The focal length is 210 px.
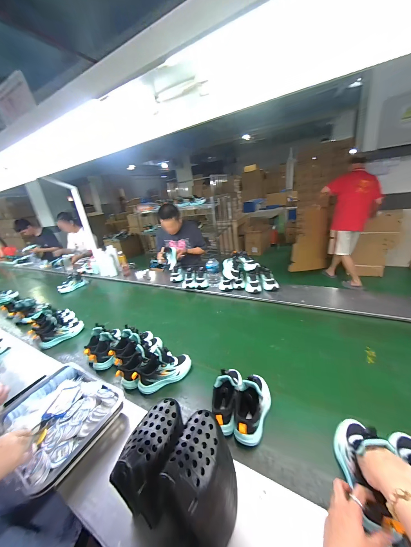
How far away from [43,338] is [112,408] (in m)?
0.69

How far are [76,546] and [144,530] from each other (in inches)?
10.67

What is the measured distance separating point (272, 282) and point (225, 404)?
0.79m

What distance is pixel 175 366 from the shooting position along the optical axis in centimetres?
74.2

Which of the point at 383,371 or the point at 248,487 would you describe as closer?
the point at 248,487

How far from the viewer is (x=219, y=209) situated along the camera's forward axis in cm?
223.2

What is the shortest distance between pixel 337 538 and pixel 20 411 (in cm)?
79.5

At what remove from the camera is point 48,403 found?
613 millimetres

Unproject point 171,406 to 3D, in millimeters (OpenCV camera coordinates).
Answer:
(-72, 284, 442)

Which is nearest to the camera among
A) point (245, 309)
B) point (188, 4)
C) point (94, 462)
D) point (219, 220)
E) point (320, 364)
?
point (188, 4)

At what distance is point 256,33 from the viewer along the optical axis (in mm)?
1126

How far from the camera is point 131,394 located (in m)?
0.71

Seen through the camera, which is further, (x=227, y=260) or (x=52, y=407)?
(x=227, y=260)

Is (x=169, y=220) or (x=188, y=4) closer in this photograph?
(x=188, y=4)

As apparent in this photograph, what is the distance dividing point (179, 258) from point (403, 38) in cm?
159.8

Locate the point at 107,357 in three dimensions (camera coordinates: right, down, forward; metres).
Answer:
(-0.394, 0.339, 0.837)

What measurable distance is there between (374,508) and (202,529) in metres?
0.31

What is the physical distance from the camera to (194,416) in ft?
1.42

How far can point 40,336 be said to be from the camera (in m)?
1.01

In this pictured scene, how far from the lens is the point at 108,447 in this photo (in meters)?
0.56

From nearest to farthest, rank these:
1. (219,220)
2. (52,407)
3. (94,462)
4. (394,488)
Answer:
(394,488) < (94,462) < (52,407) < (219,220)

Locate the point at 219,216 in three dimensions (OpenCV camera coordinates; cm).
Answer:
(15.2, -62.3, 226.8)

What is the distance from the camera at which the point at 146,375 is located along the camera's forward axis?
691 mm
